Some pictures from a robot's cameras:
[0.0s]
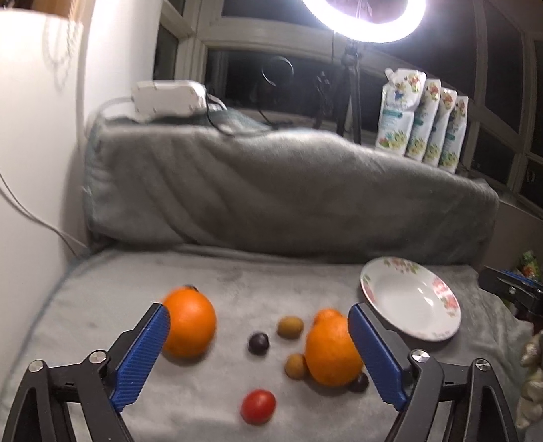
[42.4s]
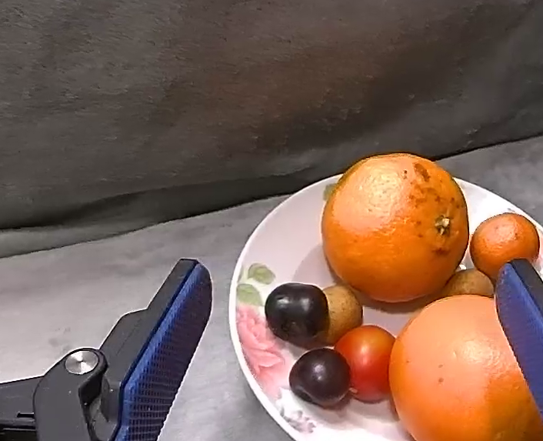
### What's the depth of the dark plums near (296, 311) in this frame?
19.6 centimetres

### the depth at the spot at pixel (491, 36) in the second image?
25.6 centimetres

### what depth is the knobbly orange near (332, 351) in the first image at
19.0 centimetres

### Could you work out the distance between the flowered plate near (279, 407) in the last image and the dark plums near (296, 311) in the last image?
4.2 centimetres

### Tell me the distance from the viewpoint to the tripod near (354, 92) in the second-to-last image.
40.2 centimetres

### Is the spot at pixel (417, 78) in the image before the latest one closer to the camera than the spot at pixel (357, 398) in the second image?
No

